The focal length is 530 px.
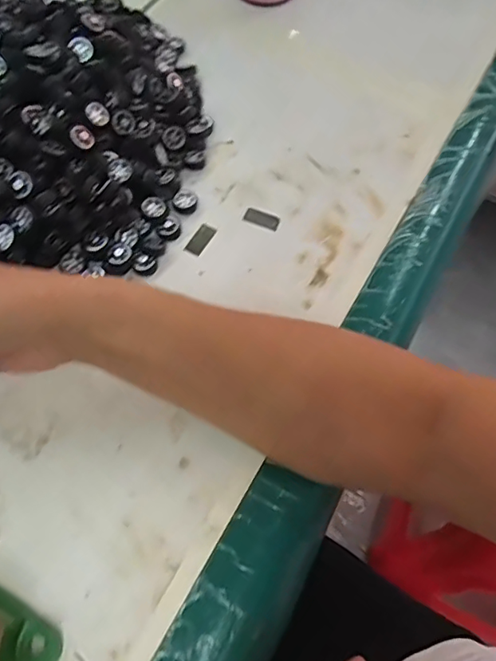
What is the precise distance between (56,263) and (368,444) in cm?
24.7

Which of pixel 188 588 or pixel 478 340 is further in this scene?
pixel 478 340

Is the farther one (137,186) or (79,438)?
(137,186)

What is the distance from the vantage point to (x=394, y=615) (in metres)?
0.485

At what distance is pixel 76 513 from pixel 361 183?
1.051 ft

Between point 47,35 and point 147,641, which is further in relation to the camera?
point 47,35

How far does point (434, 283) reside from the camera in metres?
1.240

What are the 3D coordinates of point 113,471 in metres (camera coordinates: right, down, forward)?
(-0.083, 0.087, 0.324)

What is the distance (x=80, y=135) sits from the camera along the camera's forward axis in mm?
368

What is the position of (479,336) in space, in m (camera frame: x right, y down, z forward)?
(0.562, 0.016, 1.280)

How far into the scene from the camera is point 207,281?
0.385 m

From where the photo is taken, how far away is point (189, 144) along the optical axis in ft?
1.394

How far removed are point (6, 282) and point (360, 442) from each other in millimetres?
205

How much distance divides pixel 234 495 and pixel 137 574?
6.9 cm

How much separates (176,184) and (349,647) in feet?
1.381

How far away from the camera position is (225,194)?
41.7 cm

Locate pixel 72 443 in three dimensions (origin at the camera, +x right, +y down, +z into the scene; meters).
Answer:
(-0.110, 0.071, 0.330)

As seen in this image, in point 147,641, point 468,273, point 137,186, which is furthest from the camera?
point 468,273

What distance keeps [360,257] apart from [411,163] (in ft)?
0.335

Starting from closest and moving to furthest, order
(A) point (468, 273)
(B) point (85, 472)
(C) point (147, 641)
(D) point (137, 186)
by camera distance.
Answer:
(C) point (147, 641) < (B) point (85, 472) < (D) point (137, 186) < (A) point (468, 273)

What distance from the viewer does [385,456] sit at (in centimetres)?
28.1

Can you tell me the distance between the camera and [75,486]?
319 millimetres

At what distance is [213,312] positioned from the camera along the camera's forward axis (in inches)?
11.56
